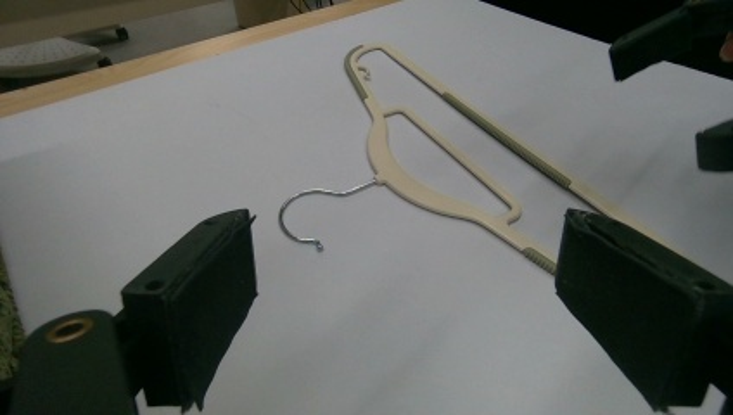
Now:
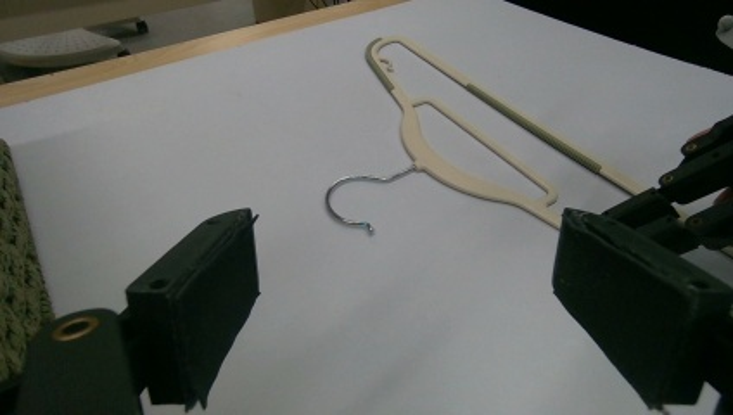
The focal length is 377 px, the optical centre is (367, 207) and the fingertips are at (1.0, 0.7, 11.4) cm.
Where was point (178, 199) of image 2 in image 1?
[155, 214]
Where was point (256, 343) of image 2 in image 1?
[247, 347]
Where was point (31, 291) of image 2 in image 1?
[2, 319]
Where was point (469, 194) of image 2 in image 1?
[428, 210]
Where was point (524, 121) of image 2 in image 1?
[497, 132]
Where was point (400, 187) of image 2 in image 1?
[357, 202]
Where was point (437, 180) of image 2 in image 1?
[397, 195]
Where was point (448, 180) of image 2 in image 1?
[408, 195]
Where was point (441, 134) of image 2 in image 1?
[412, 144]
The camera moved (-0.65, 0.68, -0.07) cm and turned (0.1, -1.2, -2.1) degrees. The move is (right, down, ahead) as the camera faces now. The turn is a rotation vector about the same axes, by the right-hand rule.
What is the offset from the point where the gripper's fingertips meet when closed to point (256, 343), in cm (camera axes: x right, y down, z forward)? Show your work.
In image 1: (247, 347)
Lens distortion: small
Without the rotation = (247, 347) rotated by (-0.1, 1.2, 2.1) degrees = (251, 343)
Disparity in x = 251 - 256 = -5 px, too small to triangulate
Depth by eye ≈ 18.6 cm
Right of the camera = (x - centre x) × depth / focal length = (256 - 367) × 18.6 / 377 = -5.5 cm
Down from the camera = (y - centre y) × depth / focal length = (343 - 207) × 18.6 / 377 = 6.7 cm
From the fingertips = (right, down, depth) - fingertips = (-5.5, 6.7, 18.6) - (1.0, 0.7, 11.4) = (-6.5, 6.0, 7.2) cm
Between the fingers? no
